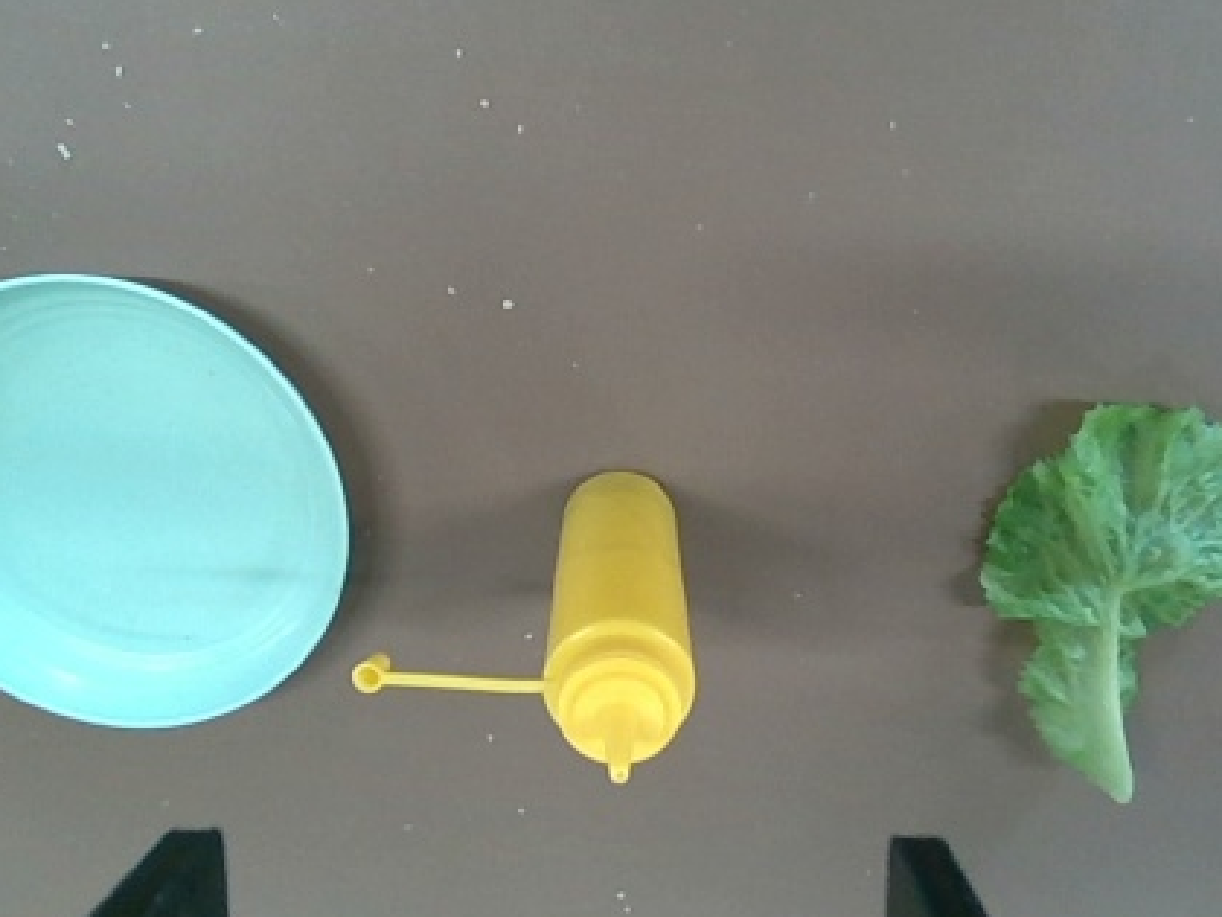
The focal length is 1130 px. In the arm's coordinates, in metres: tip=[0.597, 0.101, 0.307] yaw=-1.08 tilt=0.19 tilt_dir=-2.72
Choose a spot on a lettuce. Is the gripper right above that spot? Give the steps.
Lettuce: at (1127, 534)
Where the gripper would land: (616, 369)
Gap right in the image: about 0.208 m
Gap up in the image: about -0.066 m
Image right, in the arm's axes = (cos(yaw), sin(yaw)) = (cos(-1.08), sin(-1.08)) = (0.471, -0.882)
Image up, in the arm's axes = (-sin(yaw), cos(yaw)) = (0.882, 0.471)
Move = gap right * image right + gap up * image up = 0.208 * (0.471, -0.882) + (-0.066) * (0.882, 0.471) = (0.040, -0.215) m
Target = tip + move = (0.597, 0.101) + (0.040, -0.215) = (0.637, -0.114) m
Distance to move = sqrt(0.040^2 + (-0.215)^2) = 0.219 m
Lined up (within 0.02 m)? 0.219 >= 0.02, so no
